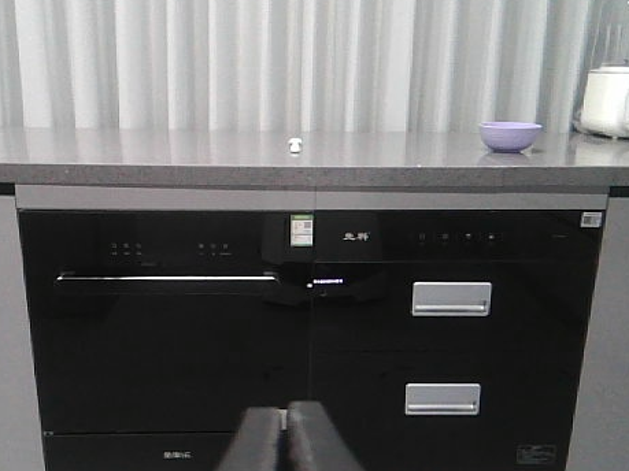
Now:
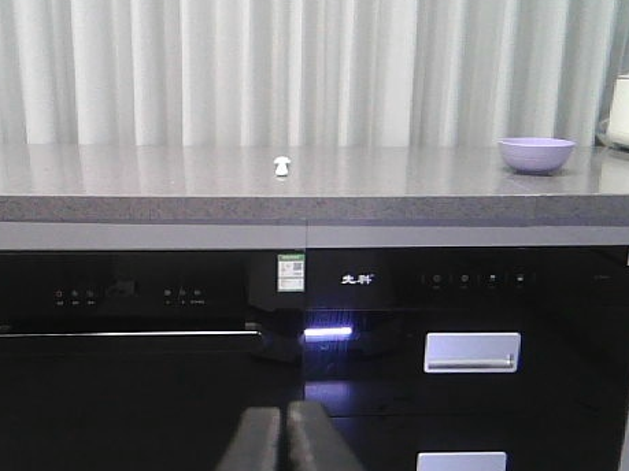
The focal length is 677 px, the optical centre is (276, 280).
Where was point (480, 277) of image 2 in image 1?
[458, 235]
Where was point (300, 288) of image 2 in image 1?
[309, 243]
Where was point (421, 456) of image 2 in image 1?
[409, 386]
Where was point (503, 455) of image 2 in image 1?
[478, 386]
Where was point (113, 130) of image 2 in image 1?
[148, 117]
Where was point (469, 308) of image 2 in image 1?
[448, 262]
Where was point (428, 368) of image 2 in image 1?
[414, 312]
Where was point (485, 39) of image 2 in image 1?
[474, 38]
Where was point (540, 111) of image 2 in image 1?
[523, 102]
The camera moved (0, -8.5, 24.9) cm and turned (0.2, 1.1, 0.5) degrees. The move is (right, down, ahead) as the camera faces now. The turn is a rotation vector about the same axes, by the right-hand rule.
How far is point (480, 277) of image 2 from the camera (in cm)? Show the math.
In image 1: (458, 235)
Lens distortion: small
With the camera's turn undone = (458, 235) rotated by (-0.2, -1.1, -0.5) degrees = (444, 236)
Parallax in y = 236 − 277 = -41 px
Pixels from centre = 236 − 280 = -44 px
Depth = (focal length × move down − pixels from centre × move ahead) / parallax = (677 × (-8.5) − (-44) × 24.9) / (-41) = (-5754.5 − (-1095.6)) / (-41) = -4658.9 / (-41) = 113.6 cm
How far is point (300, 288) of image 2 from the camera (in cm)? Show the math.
In image 1: (309, 243)
Lens distortion: small
With the camera's turn undone = (309, 243) rotated by (-0.2, -1.1, -0.5) degrees = (296, 245)
Parallax in y = 245 − 288 = -43 px
Pixels from centre = 245 − 280 = -35 px
Depth = (focal length × move down − pixels from centre × move ahead) / parallax = (677 × (-8.5) − (-35) × 24.9) / (-43) = (-5754.5 − (-871.5)) / (-43) = -4883 / (-43) = 113.6 cm
